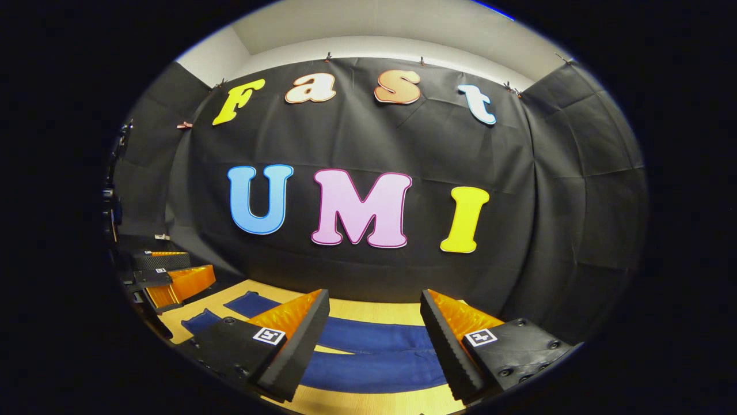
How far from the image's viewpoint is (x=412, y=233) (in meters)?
0.633

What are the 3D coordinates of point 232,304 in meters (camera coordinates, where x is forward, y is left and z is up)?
(0.470, 0.523, -0.397)

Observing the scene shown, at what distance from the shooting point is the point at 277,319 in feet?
0.272

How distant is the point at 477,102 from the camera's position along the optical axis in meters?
0.564

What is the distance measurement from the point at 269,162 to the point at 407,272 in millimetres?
705

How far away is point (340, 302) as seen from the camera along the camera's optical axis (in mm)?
674

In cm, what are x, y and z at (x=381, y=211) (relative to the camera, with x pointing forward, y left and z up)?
(61.8, -4.1, 0.1)

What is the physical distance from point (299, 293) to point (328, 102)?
893mm

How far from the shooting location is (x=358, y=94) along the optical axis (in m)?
0.576

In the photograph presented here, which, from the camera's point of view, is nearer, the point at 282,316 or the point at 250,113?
the point at 282,316

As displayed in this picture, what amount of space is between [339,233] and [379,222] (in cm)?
14.7

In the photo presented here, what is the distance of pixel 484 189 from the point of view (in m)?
0.602

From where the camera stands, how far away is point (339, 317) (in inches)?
22.26

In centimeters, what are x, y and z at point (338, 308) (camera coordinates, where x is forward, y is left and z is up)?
(62.6, 12.2, -42.9)

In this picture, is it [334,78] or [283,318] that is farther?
[334,78]

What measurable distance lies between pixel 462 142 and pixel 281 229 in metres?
0.772

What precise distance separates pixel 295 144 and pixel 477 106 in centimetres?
77.2

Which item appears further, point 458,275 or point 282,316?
point 458,275

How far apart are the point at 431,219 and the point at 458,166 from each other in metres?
0.239

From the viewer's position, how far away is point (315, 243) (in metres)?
0.641

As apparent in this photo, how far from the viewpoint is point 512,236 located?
2.028 feet
